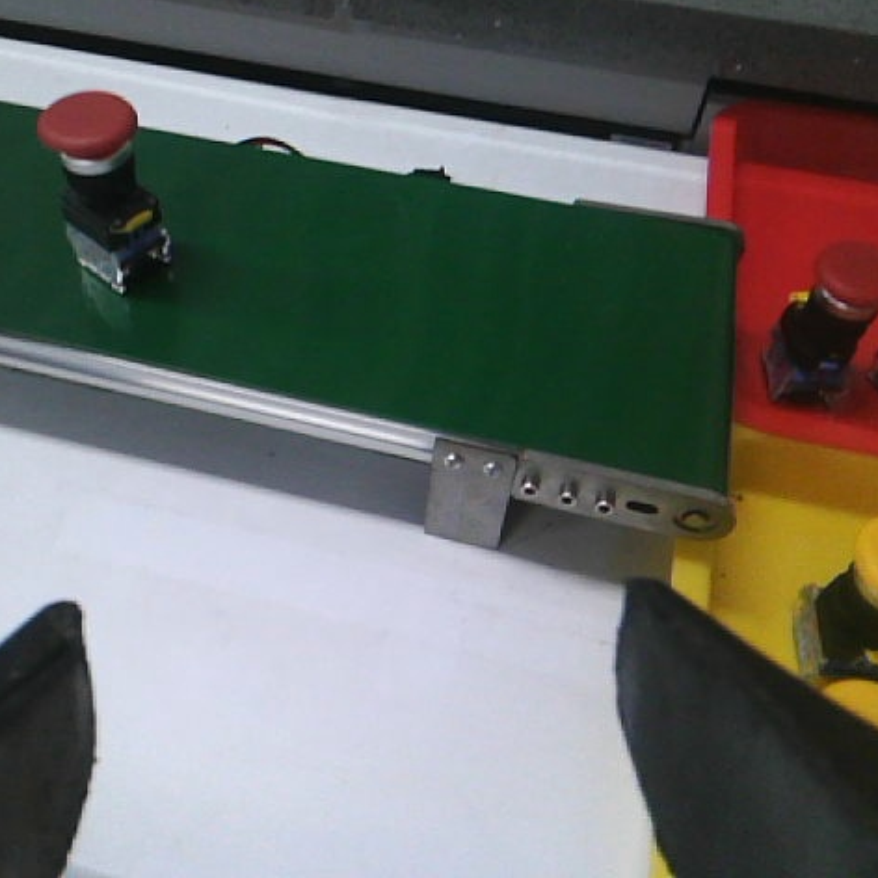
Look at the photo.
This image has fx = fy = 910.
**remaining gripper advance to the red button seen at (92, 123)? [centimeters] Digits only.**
27.4

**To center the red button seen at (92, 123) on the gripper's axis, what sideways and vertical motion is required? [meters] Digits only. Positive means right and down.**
-0.102, -0.050

